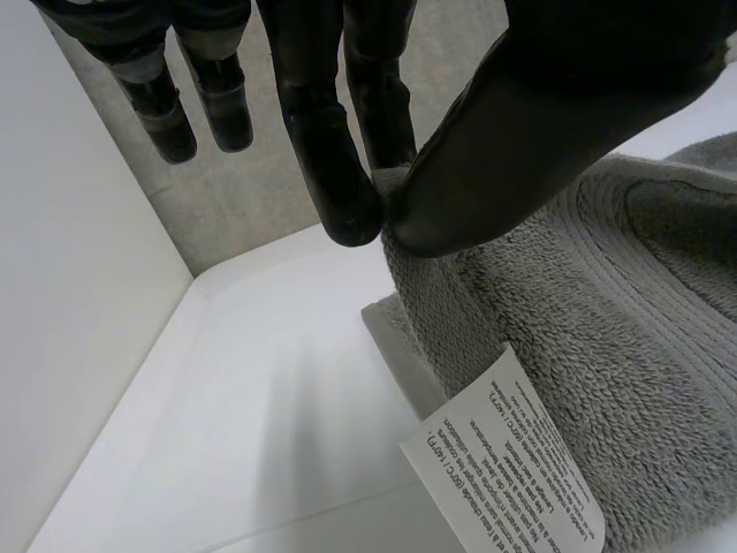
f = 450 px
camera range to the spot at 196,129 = 65.2 centimetres.
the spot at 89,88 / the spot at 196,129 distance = 14.5 centimetres.
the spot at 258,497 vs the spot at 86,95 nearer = The spot at 258,497.
